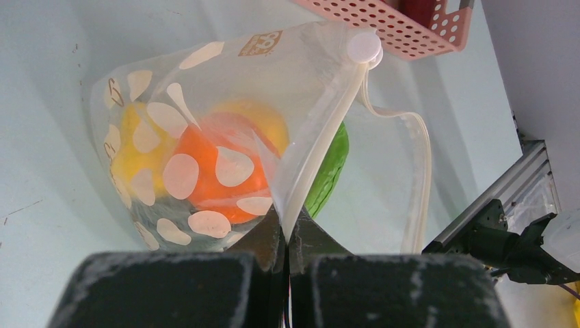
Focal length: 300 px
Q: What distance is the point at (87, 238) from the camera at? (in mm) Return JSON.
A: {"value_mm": 261}
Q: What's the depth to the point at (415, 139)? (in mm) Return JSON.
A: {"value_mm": 452}
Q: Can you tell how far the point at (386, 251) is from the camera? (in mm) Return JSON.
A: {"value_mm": 425}
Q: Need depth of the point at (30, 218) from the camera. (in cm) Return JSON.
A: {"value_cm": 24.3}
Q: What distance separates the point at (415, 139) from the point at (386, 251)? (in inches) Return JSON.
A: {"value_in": 6.9}
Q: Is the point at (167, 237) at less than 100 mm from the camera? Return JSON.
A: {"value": false}
